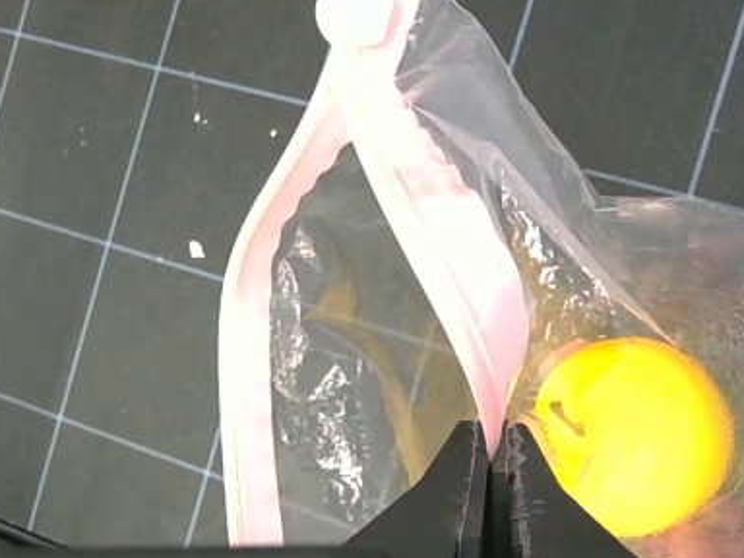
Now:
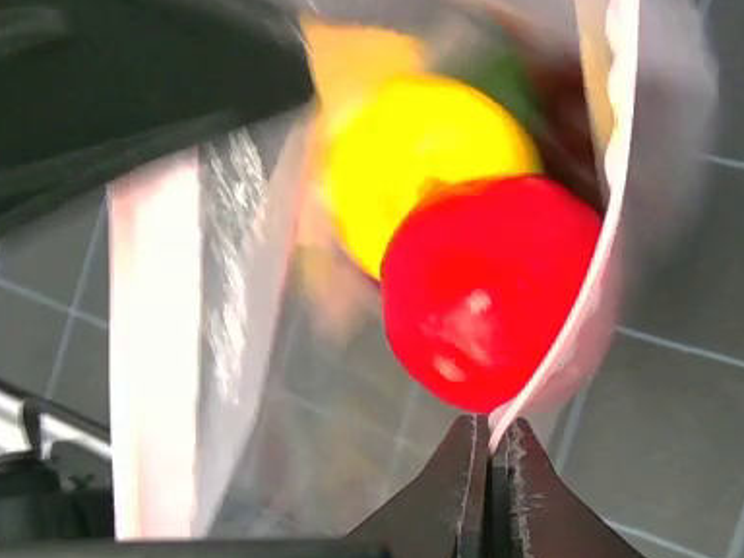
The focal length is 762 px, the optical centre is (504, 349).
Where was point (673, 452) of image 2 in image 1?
hidden
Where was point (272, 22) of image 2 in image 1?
moved
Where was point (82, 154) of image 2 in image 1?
moved
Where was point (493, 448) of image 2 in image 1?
on the gripper
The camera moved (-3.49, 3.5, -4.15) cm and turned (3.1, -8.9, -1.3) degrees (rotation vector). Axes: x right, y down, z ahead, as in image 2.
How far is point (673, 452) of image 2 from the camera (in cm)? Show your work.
Same point in image 1: hidden, so can't triangulate
Estimated depth ≈ 42.6 cm
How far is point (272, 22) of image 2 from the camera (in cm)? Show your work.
Same point in image 1: it moved, so can't triangulate
Estimated depth ≈ 11.1 cm
